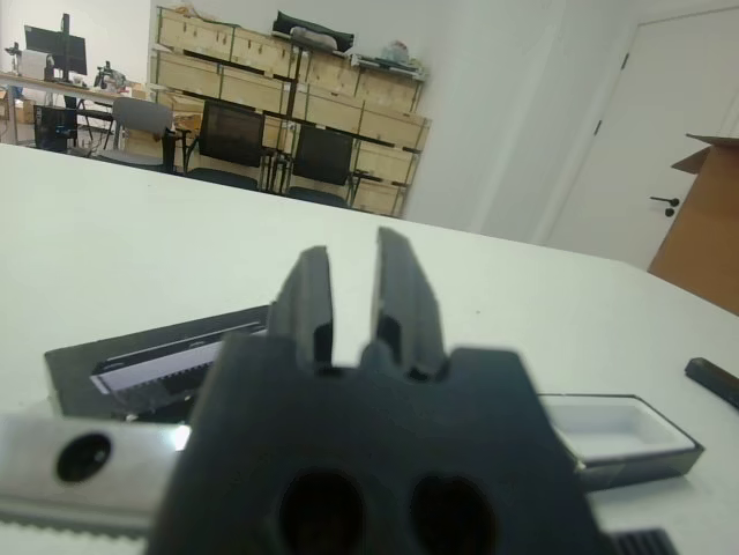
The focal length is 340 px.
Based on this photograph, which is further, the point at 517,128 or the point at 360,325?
the point at 517,128

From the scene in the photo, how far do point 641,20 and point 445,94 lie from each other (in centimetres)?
131.7

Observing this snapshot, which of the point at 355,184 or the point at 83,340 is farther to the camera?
the point at 355,184

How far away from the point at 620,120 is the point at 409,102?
1.387m

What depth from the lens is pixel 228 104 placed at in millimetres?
2260

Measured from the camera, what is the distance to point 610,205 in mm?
2155

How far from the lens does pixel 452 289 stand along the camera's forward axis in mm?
401

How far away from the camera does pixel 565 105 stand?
93.63 inches

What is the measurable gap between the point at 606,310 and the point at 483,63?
2501 mm

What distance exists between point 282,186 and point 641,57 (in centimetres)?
251.3

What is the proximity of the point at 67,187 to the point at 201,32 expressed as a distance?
249.3cm

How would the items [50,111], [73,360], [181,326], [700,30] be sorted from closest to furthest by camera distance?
[73,360] < [181,326] < [700,30] < [50,111]

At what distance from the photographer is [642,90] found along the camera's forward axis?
2.058 metres

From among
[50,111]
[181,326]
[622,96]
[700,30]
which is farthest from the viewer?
[50,111]

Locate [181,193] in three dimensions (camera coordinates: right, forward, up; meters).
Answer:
(-0.261, 0.532, 0.134)

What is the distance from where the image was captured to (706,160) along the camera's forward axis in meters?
1.485

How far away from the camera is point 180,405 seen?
5.18 inches

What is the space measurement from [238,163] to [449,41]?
1683 mm

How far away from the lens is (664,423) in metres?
0.202

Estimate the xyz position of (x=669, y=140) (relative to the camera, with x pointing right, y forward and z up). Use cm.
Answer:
(178.2, 185.2, 77.3)

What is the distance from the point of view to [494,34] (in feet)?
7.498

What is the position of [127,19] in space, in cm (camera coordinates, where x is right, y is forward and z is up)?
(-175.9, 264.8, 206.6)
